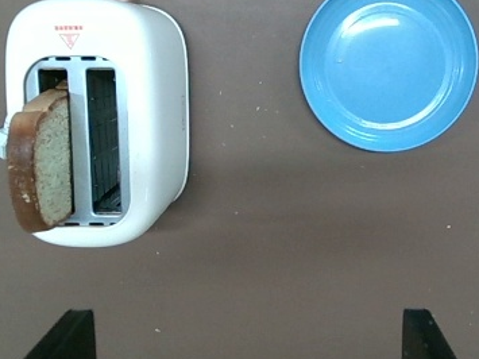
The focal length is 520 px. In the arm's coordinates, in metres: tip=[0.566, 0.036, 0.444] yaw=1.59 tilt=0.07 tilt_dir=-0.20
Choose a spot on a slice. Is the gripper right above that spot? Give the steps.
Slice: at (38, 145)
Going straight down, the gripper lands at: (281, 115)
Offset right in the image ≈ -0.178 m
Offset up in the image ≈ 0.014 m (measured in the arm's xy plane; from this camera angle, the point appears below the landing spot)
Image right, in the arm's axes = (cos(yaw), sin(yaw)) = (cos(1.59), sin(1.59)) = (-0.019, 1.000)
Image up, in the arm's axes = (-sin(yaw), cos(yaw)) = (-1.000, -0.019)
Move = offset right · image right + offset up · image up = -0.178 · (-0.019, 1.000) + 0.014 · (-1.000, -0.019) = (-0.011, -0.178) m
Goal = tip + move = (0.566, 0.036) + (-0.011, -0.178) = (0.555, -0.142) m
Length of the move = √((-0.011)² + (-0.178)²) = 0.178 m
Lined up (within 0.02 m)? 0.178 ≥ 0.02, so no
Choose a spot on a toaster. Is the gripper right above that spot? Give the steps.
Toaster: at (115, 49)
Going straight down, the gripper lands at: (281, 115)
Offset right in the image ≈ -0.135 m
Offset up in the image ≈ 0.084 m
Image right, in the arm's axes = (cos(yaw), sin(yaw)) = (cos(1.59), sin(1.59)) = (-0.019, 1.000)
Image up, in the arm's axes = (-sin(yaw), cos(yaw)) = (-1.000, -0.019)
Move = offset right · image right + offset up · image up = -0.135 · (-0.019, 1.000) + 0.084 · (-1.000, -0.019) = (-0.081, -0.137) m
Goal = tip + move = (0.566, 0.036) + (-0.081, -0.137) = (0.485, -0.101) m
Length of the move = √((-0.081)² + (-0.137)²) = 0.159 m
Lined up (within 0.02 m)? 0.159 ≥ 0.02, so no
